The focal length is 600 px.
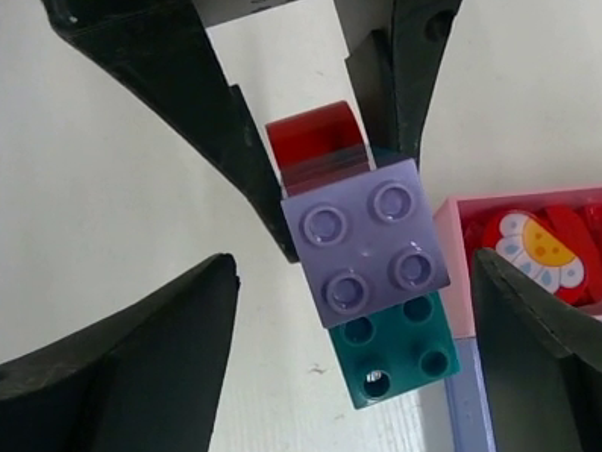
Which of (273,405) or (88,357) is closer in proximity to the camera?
(88,357)

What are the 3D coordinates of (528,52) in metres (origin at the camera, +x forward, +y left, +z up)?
(0.410, -0.164, 0.126)

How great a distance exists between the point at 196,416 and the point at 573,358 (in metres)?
0.073

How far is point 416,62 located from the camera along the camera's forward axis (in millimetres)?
142

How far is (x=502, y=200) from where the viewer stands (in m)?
0.321

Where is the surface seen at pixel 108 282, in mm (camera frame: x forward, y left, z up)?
(376, 113, -33)

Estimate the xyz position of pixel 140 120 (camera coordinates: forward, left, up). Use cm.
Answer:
(39.8, 10.3, 6.9)

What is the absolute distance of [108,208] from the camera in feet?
1.265

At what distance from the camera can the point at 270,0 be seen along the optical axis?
0.179 metres

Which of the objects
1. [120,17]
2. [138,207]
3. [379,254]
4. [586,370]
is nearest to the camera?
[586,370]

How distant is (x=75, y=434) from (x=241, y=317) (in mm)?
297

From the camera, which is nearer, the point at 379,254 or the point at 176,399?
the point at 176,399

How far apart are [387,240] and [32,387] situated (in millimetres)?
81

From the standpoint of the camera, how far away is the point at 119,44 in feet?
0.357

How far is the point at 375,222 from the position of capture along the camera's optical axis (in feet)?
0.446

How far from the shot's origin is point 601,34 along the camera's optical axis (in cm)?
41.5

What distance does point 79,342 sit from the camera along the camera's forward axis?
96 millimetres

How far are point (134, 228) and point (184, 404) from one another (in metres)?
0.283

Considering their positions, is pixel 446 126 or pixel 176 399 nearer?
pixel 176 399

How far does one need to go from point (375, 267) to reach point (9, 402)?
0.282 feet

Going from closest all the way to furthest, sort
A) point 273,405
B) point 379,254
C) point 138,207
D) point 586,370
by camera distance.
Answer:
point 586,370, point 379,254, point 273,405, point 138,207

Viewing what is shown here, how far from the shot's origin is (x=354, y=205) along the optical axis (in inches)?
5.34

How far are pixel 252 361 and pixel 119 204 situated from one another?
0.127m
